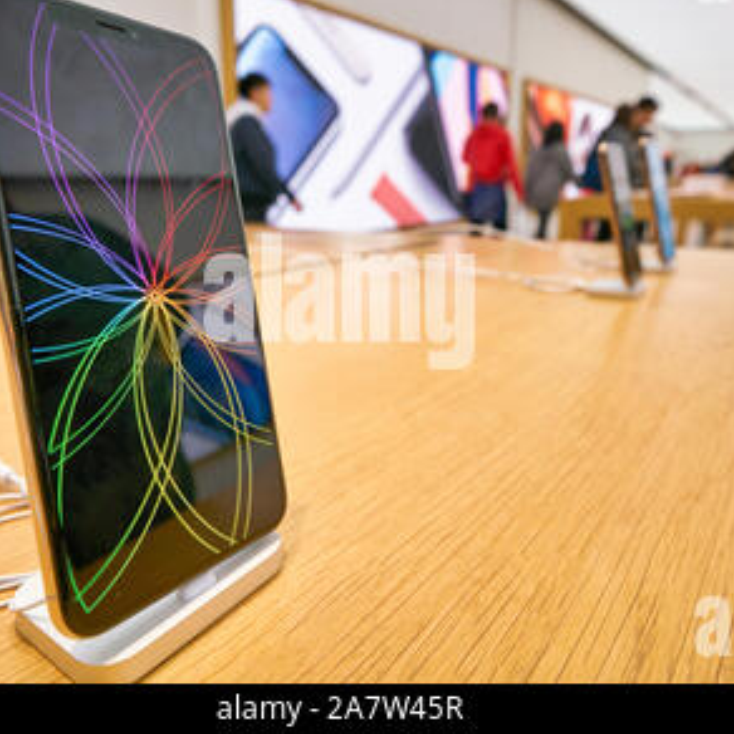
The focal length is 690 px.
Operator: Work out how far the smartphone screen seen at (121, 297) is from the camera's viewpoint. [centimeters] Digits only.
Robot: 17
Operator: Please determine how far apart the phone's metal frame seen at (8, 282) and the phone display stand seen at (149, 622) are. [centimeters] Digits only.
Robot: 9
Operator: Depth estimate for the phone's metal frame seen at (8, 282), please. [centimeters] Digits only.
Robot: 16
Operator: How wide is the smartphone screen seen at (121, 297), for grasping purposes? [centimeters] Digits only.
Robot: 6
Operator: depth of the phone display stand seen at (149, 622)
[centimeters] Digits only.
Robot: 17
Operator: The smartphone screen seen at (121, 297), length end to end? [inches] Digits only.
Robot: 6
